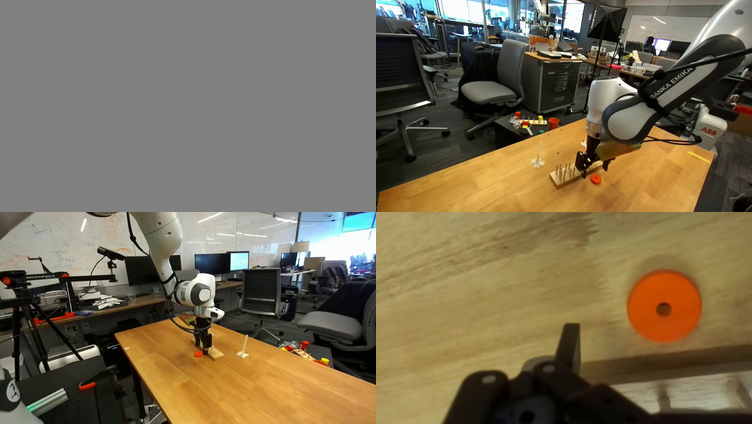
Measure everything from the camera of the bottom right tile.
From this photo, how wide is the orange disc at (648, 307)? approx. 3.8 centimetres
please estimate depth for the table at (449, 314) approx. 18.5 centimetres
